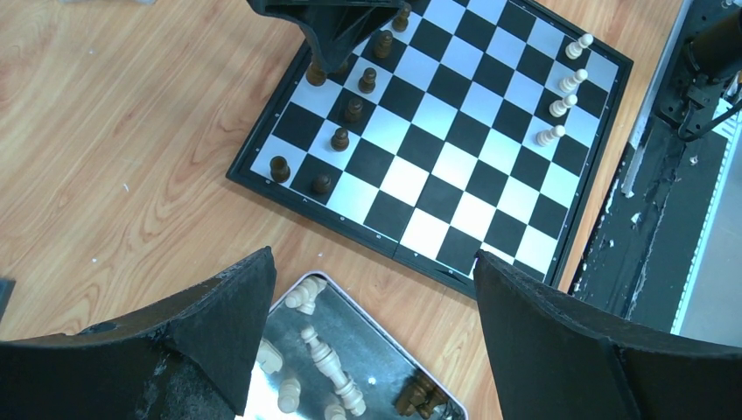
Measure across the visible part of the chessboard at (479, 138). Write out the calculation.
Real size ≈ 31.3 cm
Edges: (299, 51), (588, 191)
Apparent size = √((588 - 299)² + (191 - 51)²) = 321 px
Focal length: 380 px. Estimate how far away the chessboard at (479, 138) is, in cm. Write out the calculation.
Distance = focal length · real size / apparent size = 380 · 31.3 / 321 = 37.1 cm
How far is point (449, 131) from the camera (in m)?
0.361
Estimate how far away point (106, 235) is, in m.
0.312
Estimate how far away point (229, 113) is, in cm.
34.5
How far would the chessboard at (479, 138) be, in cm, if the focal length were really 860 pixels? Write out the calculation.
Distance = focal length · real size / apparent size = 860 · 31.3 / 321 = 83.9 cm
